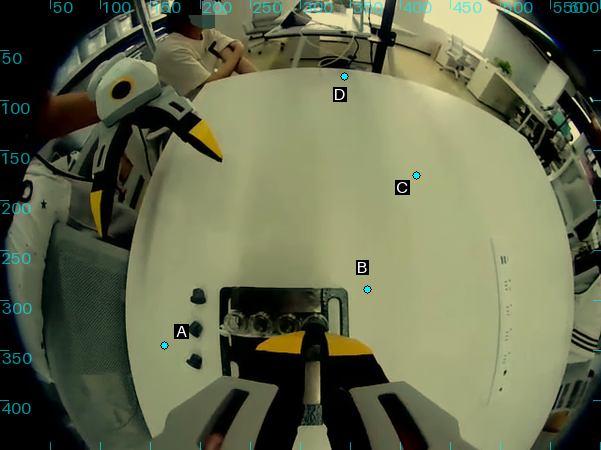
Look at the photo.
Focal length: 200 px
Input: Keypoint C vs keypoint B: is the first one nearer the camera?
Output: nope
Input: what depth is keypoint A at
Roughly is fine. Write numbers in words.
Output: seven inches
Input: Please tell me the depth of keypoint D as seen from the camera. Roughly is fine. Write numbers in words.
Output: fourteen inches
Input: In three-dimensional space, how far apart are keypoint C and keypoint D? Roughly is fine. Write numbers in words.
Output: twelve inches
